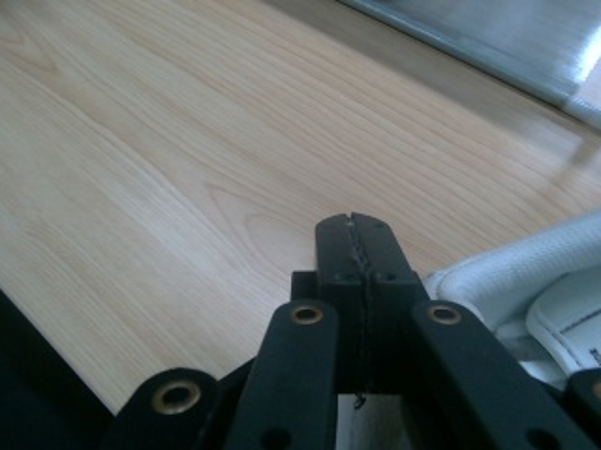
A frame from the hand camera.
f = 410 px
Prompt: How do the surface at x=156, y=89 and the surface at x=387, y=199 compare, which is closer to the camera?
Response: surface at x=387, y=199

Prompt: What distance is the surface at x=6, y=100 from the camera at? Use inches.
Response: 9.8

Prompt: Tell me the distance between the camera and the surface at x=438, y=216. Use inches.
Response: 8.5

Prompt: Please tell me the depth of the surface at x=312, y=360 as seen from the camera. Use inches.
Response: 2.4

